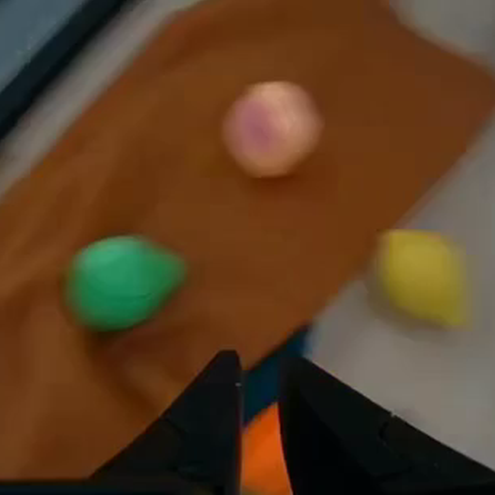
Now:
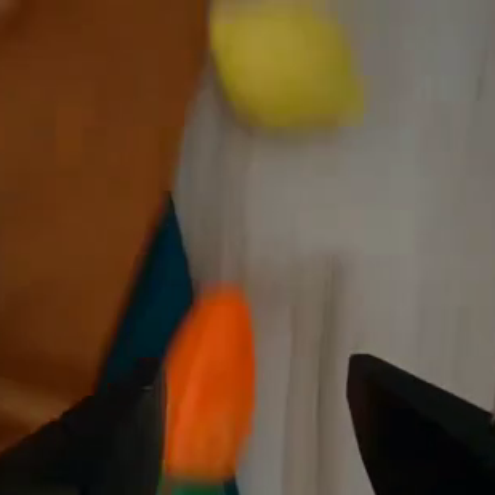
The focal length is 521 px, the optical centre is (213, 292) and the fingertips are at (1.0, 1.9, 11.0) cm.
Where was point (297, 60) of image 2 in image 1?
[434, 278]
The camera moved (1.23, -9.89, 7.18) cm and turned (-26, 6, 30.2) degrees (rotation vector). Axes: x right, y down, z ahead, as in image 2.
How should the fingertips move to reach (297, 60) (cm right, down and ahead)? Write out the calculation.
In image 1: (434, 278)
Lens distortion: small
Without the rotation = (434, 278) rotated by (26, -6, -30.2) degrees = (297, -81)
Parallax in y = -81 - 60 = -141 px
Pixels from centre = -81 - 292 = -373 px
Depth = (focal length * move down - pixels from centre * move ahead) / parallax = (521 * (-9.89) - (-373) * 7.18) / (-141) = (-5152.69 - (-2678.14)) / (-141) = -2474.55 / (-141) = 17.6 cm
Right of the camera = (x - centre x) * depth / focal length = (297 - 213) * 17.6 / 521 = 2.8 cm
Down from the camera = (y - centre y) * depth / focal length = (60 - 292) * 17.6 / 521 = -7.8 cm
From the fingertips = (right, down, depth) - fingertips = (2.8, -7.8, 17.6) - (1.0, 1.9, 11.0) = (1.8, -9.7, 6.6) cm
Between the fingers? no
